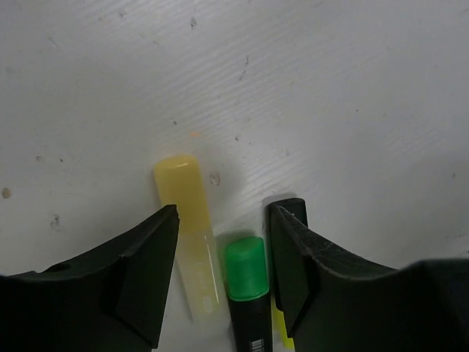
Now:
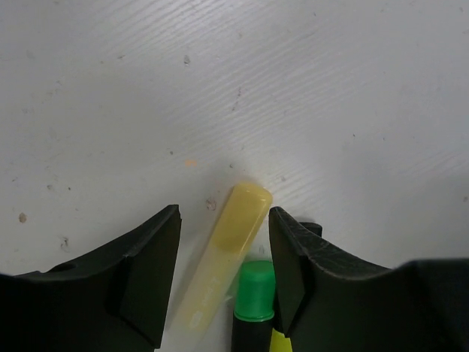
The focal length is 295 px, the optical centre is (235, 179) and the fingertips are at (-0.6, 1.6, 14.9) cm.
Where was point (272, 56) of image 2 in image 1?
[281, 23]
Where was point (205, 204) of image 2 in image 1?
[209, 179]
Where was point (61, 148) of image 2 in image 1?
[52, 115]
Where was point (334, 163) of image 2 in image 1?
[336, 138]
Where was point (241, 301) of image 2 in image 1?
[234, 282]
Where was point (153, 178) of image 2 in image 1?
[155, 150]
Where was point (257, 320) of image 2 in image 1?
[253, 297]
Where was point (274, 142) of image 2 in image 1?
[281, 115]
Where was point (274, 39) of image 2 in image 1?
[284, 5]
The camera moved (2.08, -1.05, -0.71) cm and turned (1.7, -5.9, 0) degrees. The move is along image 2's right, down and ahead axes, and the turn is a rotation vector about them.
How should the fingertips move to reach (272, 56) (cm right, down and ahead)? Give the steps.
Match in image 1: (281, 23)
Lens distortion: small
Corrected for the turn = (281, 23) rotated by (-1.7, 5.9, 0) degrees = (312, 31)
Shift in x = 312 - 272 = 40 px
Pixels from centre = 312 - 235 = 77 px
Depth = (focal length * move right - pixels from centre * move ahead) / shift = (295 * 2.08 - 77 * (-0.71)) / 40 = (613.6 - (-54.67)) / 40 = 668.27 / 40 = 16.7 cm
Right of the camera = (x - centre x) * depth / focal length = (272 - 235) * 16.7 / 295 = 2.1 cm
Down from the camera = (y - centre y) * depth / focal length = (56 - 179) * 16.7 / 295 = -7.0 cm
Offset = (right, down, depth) - fingertips = (2.1, -7.0, 16.7) - (-0.6, 1.6, 14.9) = (2.7, -8.6, 1.8) cm
Would closing now pinch that exact spot? no
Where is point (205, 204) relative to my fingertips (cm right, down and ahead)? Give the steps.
Match in image 1: (209, 179)
Lens distortion: small
Corrected for the turn = (209, 179) rotated by (-1.7, 5.9, 0) degrees = (239, 188)
Shift in x = 239 - 205 = 34 px
Pixels from centre = 239 - 235 = 4 px
Depth = (focal length * move right - pixels from centre * move ahead) / shift = (295 * 2.08 - 4 * (-0.71)) / 34 = (613.6 - (-2.84)) / 34 = 616.44 / 34 = 18.1 cm
Right of the camera = (x - centre x) * depth / focal length = (205 - 235) * 18.1 / 295 = -1.8 cm
Down from the camera = (y - centre y) * depth / focal length = (204 - 179) * 18.1 / 295 = 1.5 cm
Offset = (right, down, depth) - fingertips = (-1.8, 1.5, 18.1) - (-0.6, 1.6, 14.9) = (-1.2, -0.1, 3.2) cm
Would closing now pinch that exact spot? no
